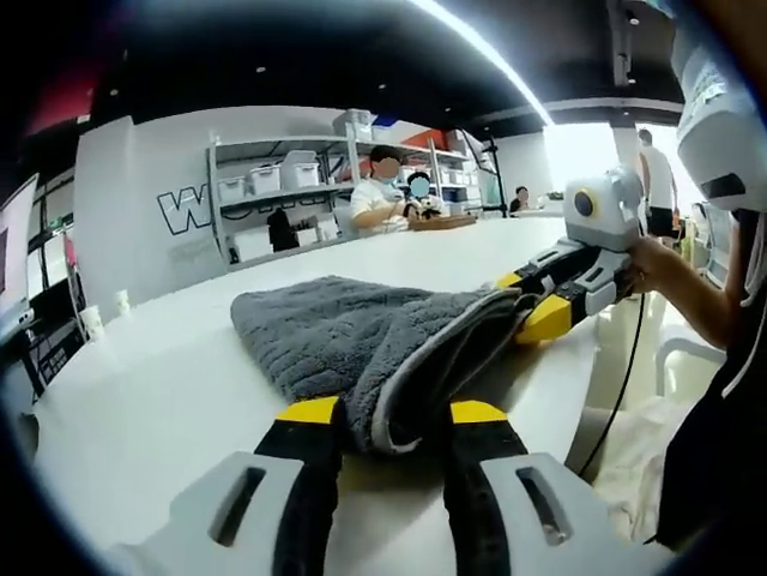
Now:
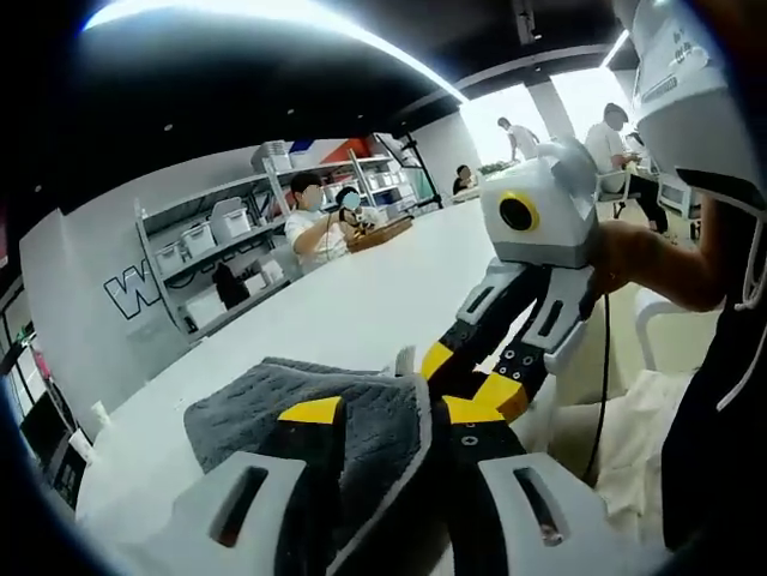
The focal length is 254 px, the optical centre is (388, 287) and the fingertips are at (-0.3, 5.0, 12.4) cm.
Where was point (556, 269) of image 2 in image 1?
[603, 250]
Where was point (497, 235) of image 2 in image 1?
[569, 217]
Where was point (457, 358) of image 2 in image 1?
[523, 284]
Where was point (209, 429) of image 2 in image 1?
[263, 310]
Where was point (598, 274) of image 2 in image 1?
[631, 262]
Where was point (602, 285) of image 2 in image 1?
[633, 275]
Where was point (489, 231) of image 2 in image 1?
[565, 213]
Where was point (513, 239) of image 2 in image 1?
[578, 222]
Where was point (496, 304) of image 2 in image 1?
[557, 261]
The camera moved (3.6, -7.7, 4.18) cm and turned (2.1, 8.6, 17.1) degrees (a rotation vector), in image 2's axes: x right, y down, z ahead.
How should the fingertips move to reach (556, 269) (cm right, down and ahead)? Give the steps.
Match in image 1: (603, 250)
Lens distortion: too large to triangulate
Estimated depth ≈ 13.7 cm
Right of the camera ≈ 10.8 cm
Down from the camera ≈ -1.2 cm
From the fingertips = (right, down, depth) − fingertips = (10.8, -1.2, 13.7) − (-0.3, 5.0, 12.4) = (11.1, -6.2, 1.3) cm
If I closed now, would that point be between the fingertips? no
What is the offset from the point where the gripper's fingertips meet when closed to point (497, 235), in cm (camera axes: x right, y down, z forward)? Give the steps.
Match in image 1: (569, 217)
Lens distortion: too large to triangulate
Estimated depth ≈ 16.3 cm
Right of the camera ≈ 7.7 cm
Down from the camera ≈ -3.6 cm
From the fingertips = (right, down, depth) − fingertips = (7.7, -3.6, 16.3) − (-0.3, 5.0, 12.4) = (8.0, -8.6, 3.9) cm
If I closed now, would that point be between the fingertips? no
